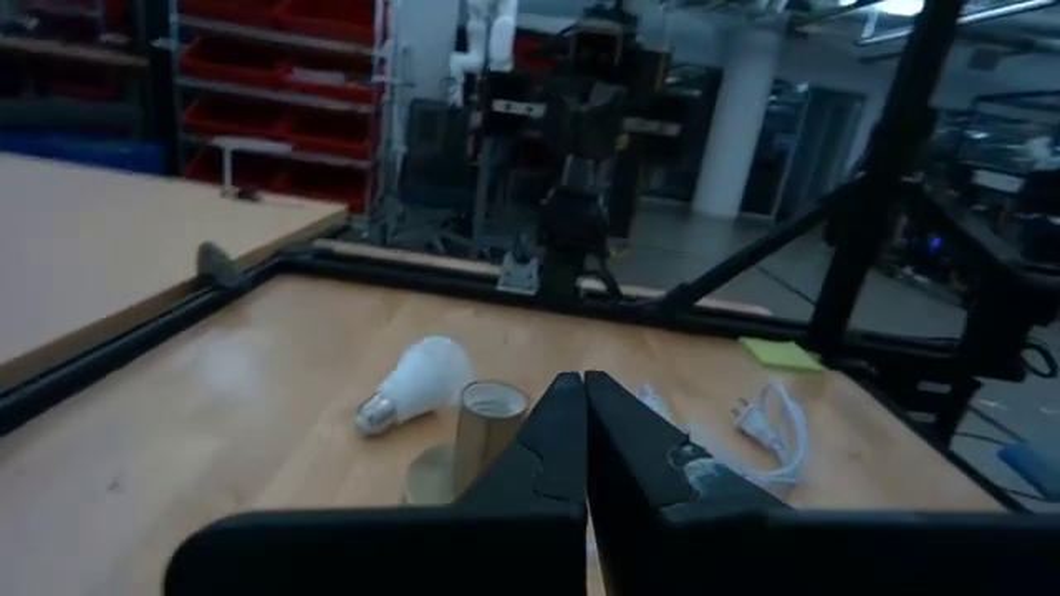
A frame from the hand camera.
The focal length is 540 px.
> What size is the bulb located at (421,388) along its longest edge?
Options: 0.27 m | 0.15 m | 0.04 m | 0.08 m
0.08 m
> width of the bulb located at (421,388)?
Options: 0.04 m | 0.08 m
0.04 m
